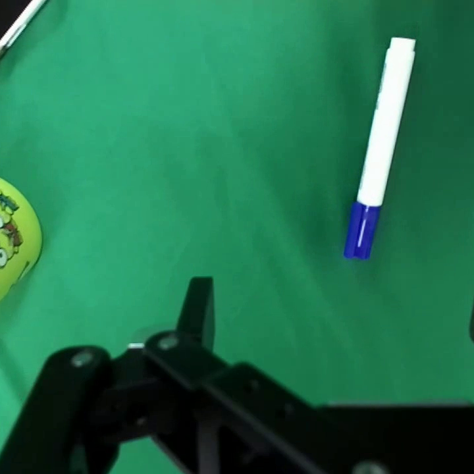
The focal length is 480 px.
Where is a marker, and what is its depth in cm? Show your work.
Location: (401, 50)
Edges: (355, 258), (404, 38)
Size in pixels = sqrt((404 - 355)**2 + (258 - 38)**2) = 225 px
True size ~ 13.2 cm
Distance from the camera = focal length * true size / size in pixels = 480 * 13.2 / 225 = 28.2 cm
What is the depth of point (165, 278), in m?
0.34
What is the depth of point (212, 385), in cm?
9.1
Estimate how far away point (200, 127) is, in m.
0.30
